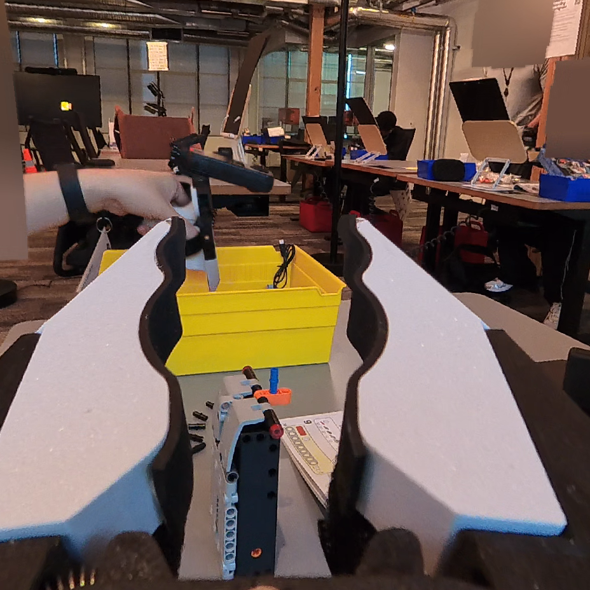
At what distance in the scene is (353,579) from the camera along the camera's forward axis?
0.056 m

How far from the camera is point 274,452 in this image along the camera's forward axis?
1.007 ft

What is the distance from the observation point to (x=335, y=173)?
3458 millimetres

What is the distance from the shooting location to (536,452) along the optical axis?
7.4 cm

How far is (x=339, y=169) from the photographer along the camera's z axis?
3450mm

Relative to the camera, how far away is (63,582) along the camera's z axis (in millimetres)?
64

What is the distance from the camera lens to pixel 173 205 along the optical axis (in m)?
0.638

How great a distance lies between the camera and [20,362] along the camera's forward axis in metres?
0.085

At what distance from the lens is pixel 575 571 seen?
0.201ft
